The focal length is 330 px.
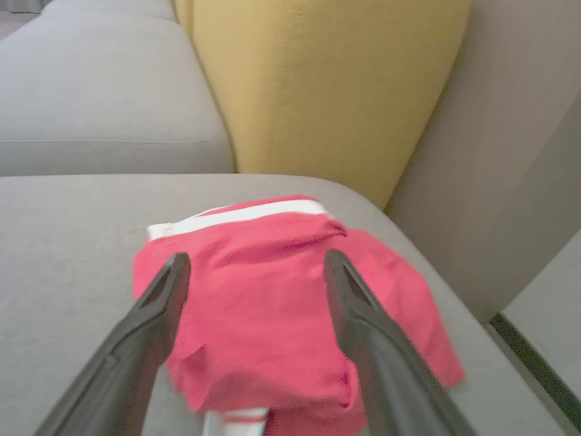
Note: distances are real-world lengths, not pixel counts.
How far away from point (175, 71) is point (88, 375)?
84.0cm

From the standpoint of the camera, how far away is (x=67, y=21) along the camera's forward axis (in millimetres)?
970

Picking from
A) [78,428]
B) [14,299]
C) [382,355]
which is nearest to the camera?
[78,428]

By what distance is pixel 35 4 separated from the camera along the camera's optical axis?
2.697 m

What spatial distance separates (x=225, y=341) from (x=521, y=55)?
541 millimetres

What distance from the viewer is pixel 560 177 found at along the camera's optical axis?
0.511 metres

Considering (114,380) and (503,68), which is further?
(503,68)

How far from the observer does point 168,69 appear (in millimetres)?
772

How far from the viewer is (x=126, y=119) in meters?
0.543

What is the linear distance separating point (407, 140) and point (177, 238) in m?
0.506

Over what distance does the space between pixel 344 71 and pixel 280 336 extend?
42.7 centimetres

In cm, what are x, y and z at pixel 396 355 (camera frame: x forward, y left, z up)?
(7.2, -2.3, -2.9)

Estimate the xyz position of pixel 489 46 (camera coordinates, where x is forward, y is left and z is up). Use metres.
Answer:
(0.517, -0.285, 0.247)

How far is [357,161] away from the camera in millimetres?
608

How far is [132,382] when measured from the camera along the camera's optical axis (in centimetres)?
6.2

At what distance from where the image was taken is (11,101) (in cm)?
50.6

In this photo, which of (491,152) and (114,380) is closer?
(114,380)

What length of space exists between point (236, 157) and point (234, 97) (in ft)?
0.390

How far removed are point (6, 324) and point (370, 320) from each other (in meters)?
0.241

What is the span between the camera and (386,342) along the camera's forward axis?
7.6 cm

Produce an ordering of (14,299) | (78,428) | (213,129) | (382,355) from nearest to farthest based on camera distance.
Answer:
(78,428) < (382,355) < (14,299) < (213,129)

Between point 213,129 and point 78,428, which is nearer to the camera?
point 78,428

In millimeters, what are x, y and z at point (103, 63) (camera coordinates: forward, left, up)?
(705, 414, 344)
